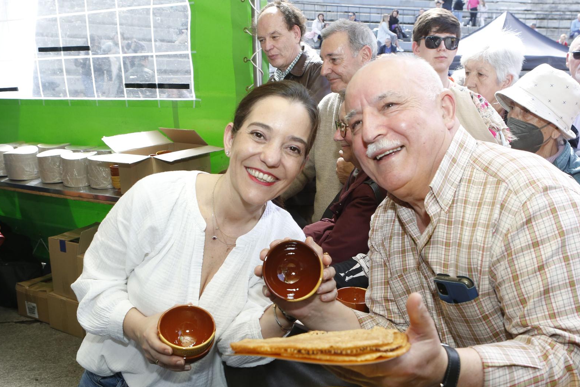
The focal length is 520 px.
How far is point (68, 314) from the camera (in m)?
4.145
